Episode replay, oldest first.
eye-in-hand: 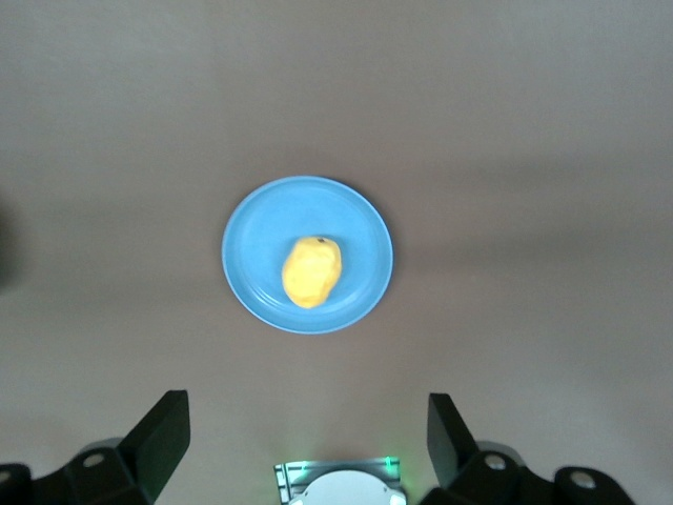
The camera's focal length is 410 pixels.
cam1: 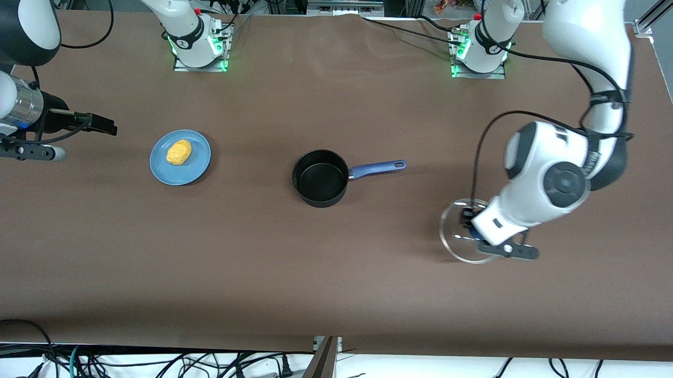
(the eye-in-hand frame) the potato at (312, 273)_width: 6 cm
